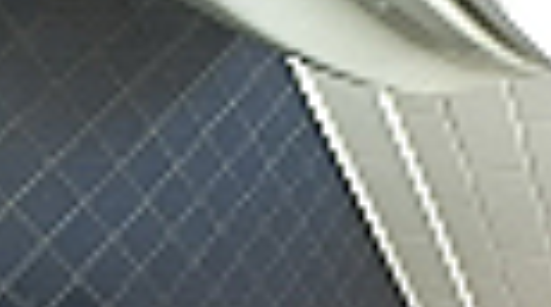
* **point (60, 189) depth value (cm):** 60.0
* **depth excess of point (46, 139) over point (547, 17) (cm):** 38.8
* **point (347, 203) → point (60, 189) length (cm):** 46.0
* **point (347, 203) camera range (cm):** 94.2
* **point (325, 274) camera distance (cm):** 91.5
